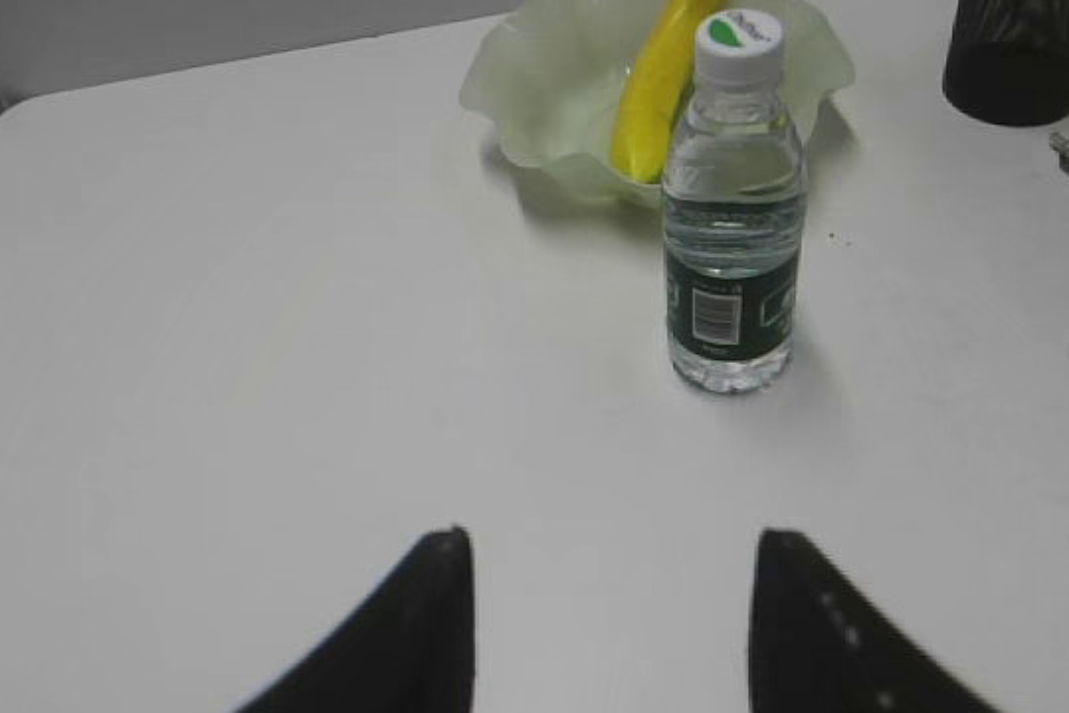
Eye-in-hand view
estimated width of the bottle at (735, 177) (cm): 5.5
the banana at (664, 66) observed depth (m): 0.562
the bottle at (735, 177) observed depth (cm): 36.7
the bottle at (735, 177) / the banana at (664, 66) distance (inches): 8.6
